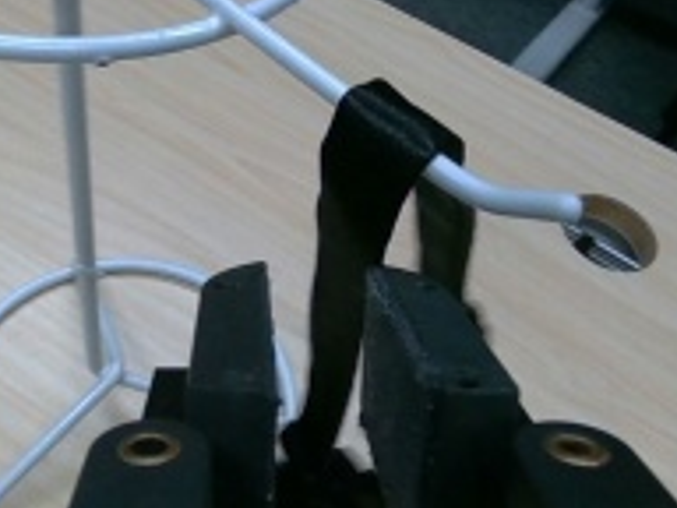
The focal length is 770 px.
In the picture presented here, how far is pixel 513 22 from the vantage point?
1.58 meters

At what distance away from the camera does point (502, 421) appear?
0.253 ft

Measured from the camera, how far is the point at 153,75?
0.40 metres

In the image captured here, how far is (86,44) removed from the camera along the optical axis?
0.11 m

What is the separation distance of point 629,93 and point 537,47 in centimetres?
18.8

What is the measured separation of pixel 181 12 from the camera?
438 mm

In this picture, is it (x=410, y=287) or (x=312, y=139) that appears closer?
(x=410, y=287)

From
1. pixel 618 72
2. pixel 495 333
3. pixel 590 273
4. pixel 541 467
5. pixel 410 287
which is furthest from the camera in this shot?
pixel 618 72

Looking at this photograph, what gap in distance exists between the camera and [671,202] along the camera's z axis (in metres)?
0.42

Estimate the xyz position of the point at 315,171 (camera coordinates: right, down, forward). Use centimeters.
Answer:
(-1.2, -4.1, 38.3)

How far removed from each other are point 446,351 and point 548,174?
350 mm

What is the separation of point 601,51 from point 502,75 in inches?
47.36

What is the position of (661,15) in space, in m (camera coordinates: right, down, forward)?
(0.649, -0.484, 1.661)

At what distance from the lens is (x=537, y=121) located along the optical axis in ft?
1.44

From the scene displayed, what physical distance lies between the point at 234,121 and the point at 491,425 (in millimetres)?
335

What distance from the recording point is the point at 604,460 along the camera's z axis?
7.2 centimetres

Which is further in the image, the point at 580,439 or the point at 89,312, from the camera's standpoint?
the point at 89,312
